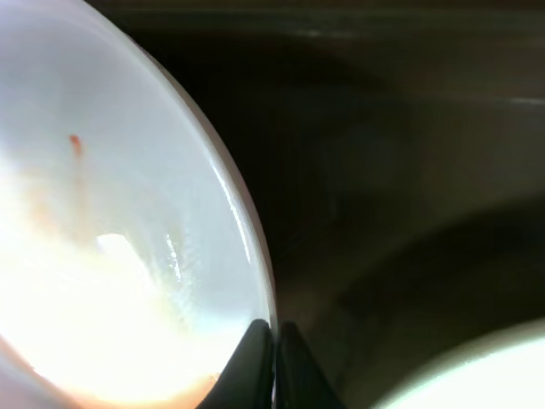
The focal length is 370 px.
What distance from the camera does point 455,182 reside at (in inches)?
3.74

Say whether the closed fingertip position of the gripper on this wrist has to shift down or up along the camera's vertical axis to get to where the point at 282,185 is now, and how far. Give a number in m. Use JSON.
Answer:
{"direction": "up", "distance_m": 0.040}

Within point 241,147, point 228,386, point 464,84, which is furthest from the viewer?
point 241,147

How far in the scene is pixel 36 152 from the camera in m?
0.135

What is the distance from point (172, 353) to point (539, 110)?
0.133 m

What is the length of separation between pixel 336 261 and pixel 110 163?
0.272ft

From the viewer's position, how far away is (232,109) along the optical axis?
11.3cm

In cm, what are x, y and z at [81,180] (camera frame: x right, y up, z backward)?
(-6.9, 0.9, -13.3)

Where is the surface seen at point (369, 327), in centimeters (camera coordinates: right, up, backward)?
(3.1, -3.9, -11.7)

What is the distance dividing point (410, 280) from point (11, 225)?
5.89 inches

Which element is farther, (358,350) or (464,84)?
(358,350)

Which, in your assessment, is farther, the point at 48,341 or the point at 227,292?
the point at 48,341

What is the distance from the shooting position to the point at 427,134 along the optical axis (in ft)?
0.312

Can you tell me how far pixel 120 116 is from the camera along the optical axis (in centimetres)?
12.0

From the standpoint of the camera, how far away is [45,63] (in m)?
0.125

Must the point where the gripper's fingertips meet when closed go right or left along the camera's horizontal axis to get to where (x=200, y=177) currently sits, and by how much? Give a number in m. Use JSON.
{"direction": "left", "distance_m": 0.022}

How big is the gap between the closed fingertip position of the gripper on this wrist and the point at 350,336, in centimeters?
3.6

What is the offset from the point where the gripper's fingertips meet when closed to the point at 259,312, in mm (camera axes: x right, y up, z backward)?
(-4, 1, -17)

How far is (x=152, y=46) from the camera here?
0.117 meters

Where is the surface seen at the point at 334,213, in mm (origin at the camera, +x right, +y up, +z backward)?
(18, -2, -108)

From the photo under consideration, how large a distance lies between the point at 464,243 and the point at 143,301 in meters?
0.108

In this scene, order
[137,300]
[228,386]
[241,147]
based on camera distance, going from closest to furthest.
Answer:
1. [228,386]
2. [241,147]
3. [137,300]

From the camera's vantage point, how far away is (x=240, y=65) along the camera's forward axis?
10.8 centimetres

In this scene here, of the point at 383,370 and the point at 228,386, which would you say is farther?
the point at 383,370

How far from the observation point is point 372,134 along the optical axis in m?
0.100

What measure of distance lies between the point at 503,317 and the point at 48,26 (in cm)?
16.8
